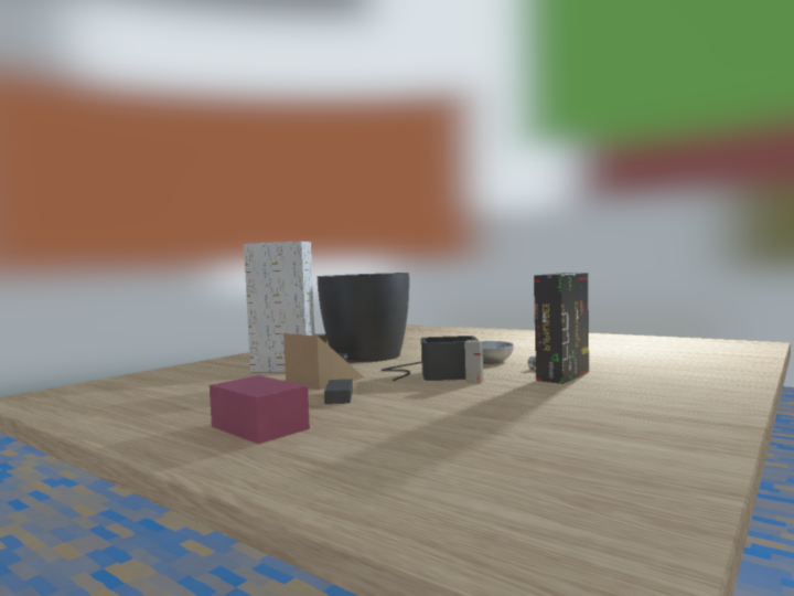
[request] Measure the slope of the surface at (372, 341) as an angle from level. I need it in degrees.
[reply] 77
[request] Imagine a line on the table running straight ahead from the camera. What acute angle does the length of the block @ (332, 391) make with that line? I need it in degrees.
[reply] 2
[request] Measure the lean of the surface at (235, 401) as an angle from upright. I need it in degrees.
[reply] 0
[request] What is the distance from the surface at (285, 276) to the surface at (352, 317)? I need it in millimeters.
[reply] 156
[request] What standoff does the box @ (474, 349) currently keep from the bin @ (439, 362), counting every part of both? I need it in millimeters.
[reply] 11
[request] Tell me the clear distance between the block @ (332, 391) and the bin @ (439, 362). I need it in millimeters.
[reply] 130
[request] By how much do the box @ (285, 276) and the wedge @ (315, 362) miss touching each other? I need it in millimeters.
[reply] 44
